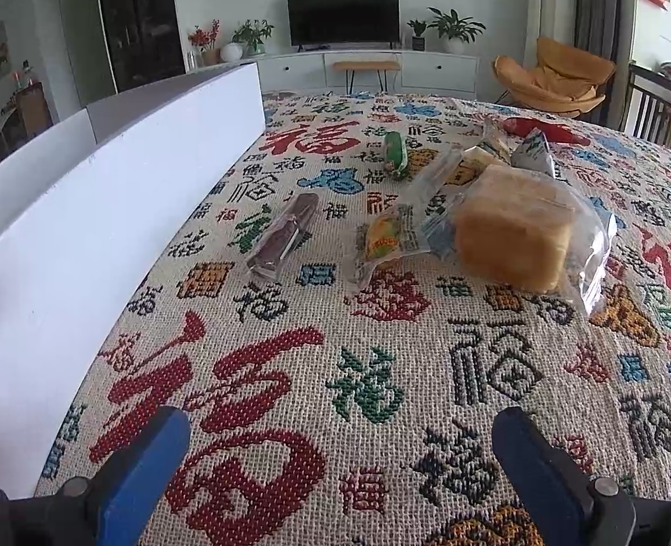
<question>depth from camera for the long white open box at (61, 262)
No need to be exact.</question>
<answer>Approximately 15cm.</answer>
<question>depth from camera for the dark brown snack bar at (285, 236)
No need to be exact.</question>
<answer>Approximately 23cm.</answer>
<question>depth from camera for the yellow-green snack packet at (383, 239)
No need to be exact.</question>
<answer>Approximately 20cm.</answer>
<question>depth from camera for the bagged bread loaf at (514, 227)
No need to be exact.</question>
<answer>Approximately 18cm.</answer>
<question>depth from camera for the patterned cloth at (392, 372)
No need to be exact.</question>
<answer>Approximately 16cm.</answer>
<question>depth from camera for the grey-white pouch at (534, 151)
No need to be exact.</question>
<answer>Approximately 30cm.</answer>
